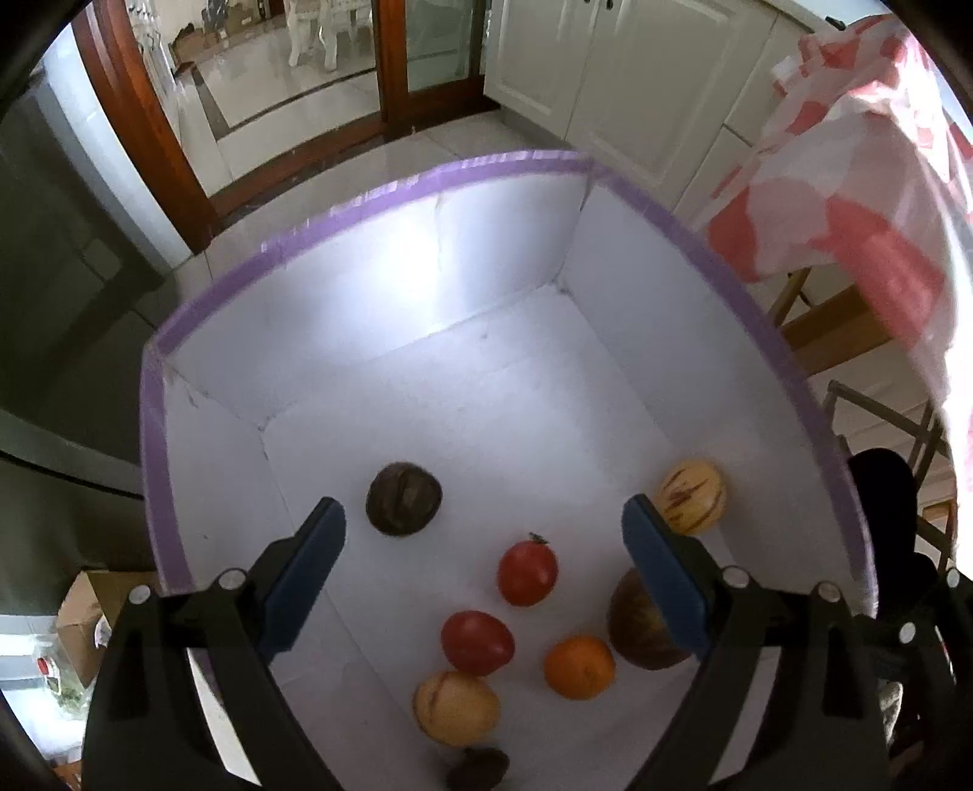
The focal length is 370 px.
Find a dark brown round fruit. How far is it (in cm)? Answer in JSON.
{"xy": [403, 499], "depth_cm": 18.3}
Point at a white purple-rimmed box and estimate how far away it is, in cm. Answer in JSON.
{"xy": [517, 286], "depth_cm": 24.5}
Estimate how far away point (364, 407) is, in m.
0.22
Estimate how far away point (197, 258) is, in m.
0.80
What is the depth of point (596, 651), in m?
0.16
